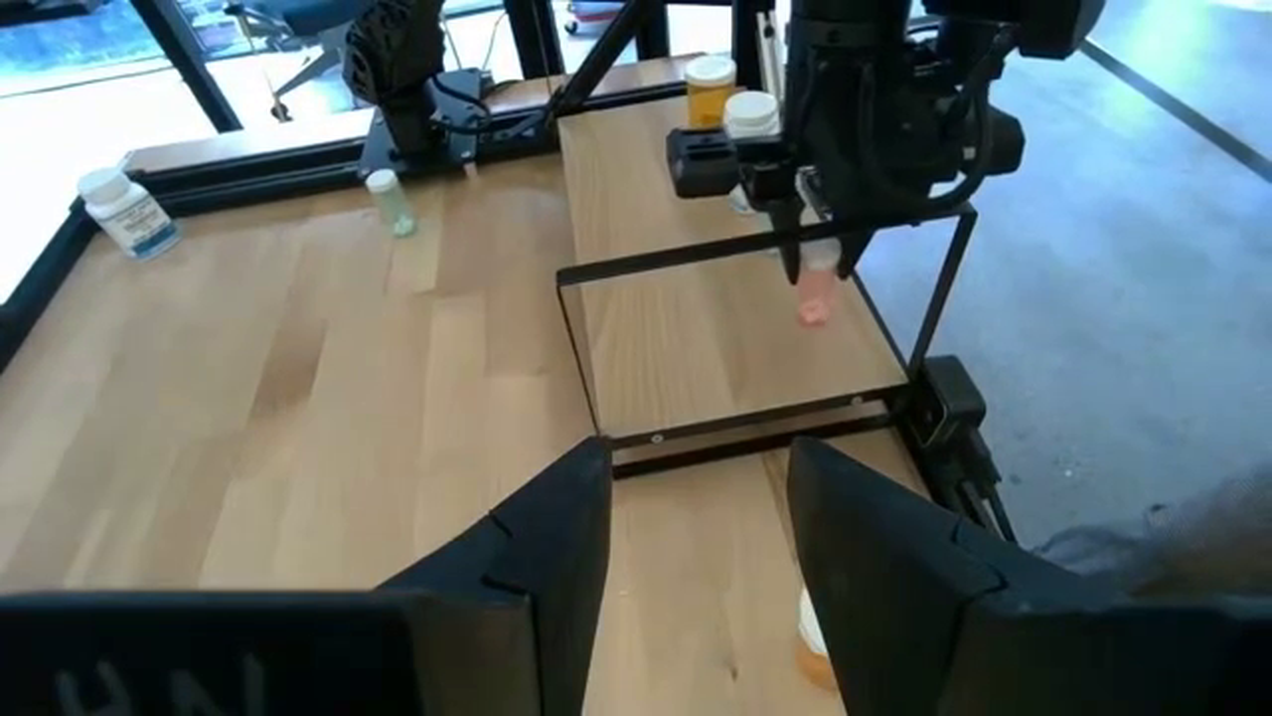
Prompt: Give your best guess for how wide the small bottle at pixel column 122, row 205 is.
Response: Around 5.4 cm

